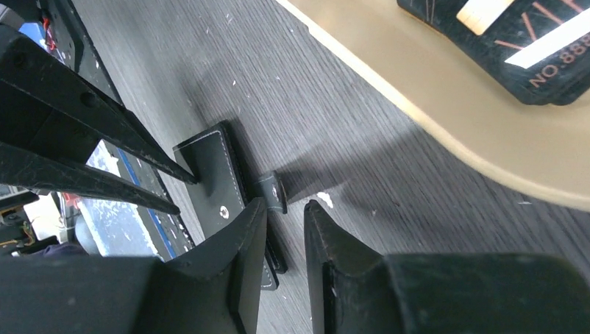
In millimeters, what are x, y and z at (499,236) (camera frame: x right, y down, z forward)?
(68, 23, 106)

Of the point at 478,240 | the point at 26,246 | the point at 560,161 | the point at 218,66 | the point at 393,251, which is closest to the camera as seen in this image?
the point at 560,161

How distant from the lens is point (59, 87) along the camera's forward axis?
6.13 inches

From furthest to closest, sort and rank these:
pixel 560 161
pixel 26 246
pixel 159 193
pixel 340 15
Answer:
pixel 26 246, pixel 159 193, pixel 340 15, pixel 560 161

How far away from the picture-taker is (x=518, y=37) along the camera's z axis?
7.6 cm

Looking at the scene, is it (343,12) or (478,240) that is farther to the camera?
(478,240)

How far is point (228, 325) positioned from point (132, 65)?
27.1cm

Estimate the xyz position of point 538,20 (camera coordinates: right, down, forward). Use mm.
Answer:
(56, -34, 73)

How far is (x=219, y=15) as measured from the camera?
0.169 meters

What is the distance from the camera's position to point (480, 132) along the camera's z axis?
6.7 centimetres

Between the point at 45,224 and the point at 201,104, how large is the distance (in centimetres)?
96.1

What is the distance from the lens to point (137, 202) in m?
0.193

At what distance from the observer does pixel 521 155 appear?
63 mm

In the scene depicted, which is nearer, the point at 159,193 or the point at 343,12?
the point at 343,12

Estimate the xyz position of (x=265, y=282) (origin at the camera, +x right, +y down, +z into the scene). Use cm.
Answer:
(-1.8, 7.1, 19.6)

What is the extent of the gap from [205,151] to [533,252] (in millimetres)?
167

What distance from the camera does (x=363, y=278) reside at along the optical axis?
0.043 m

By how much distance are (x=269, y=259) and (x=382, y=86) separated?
0.147 metres

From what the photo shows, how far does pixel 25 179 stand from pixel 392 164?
17.5 cm

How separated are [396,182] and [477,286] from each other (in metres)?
0.097

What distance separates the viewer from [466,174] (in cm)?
10.7

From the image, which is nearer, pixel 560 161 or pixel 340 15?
pixel 560 161

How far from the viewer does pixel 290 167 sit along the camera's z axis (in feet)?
0.553
